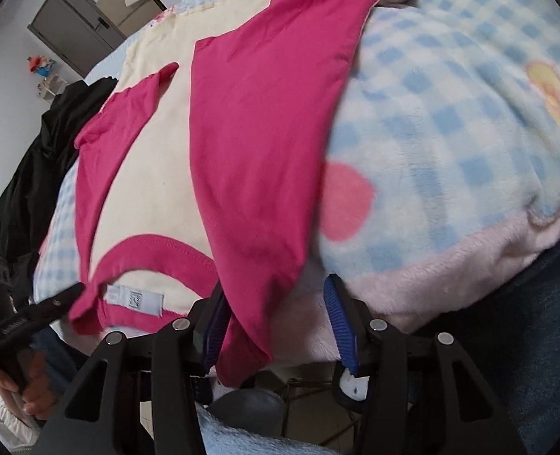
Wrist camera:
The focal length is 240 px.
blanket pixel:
(451, 131)
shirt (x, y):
(256, 131)
